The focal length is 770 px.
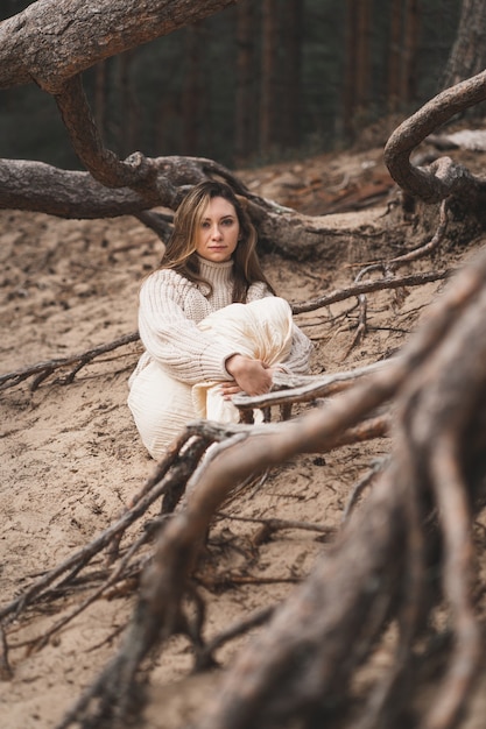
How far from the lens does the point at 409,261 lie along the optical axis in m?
3.96

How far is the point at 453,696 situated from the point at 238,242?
114 inches

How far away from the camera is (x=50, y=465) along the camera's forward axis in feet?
11.1

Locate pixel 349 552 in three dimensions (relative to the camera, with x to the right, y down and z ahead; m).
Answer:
(0.17, 0.30, 1.23)

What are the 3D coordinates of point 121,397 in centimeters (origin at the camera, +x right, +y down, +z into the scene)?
(-62, 17, 392)

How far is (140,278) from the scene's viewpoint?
5.50m

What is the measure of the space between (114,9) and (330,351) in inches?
71.6

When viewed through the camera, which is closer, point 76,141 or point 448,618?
point 448,618

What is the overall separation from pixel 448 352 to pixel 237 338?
1.91 meters

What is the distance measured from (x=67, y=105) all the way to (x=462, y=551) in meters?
2.80

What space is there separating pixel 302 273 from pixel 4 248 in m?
3.09

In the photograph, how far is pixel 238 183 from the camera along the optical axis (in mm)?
4633

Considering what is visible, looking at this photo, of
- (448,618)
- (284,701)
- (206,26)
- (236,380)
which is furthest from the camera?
(206,26)

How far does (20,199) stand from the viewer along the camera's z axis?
4.08 m

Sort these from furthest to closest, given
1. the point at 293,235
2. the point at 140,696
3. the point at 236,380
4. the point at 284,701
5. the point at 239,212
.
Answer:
the point at 293,235, the point at 239,212, the point at 236,380, the point at 140,696, the point at 284,701

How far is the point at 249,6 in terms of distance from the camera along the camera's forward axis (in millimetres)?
10461

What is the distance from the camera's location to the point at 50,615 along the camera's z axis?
2270mm

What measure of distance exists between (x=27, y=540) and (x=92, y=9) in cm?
205

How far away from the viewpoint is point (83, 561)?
2236mm

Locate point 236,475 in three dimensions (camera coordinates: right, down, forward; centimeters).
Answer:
(-1, 22, 149)

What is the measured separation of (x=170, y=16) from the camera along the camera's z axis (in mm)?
2934

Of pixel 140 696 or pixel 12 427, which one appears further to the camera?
pixel 12 427

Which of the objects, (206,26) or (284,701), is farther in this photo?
(206,26)
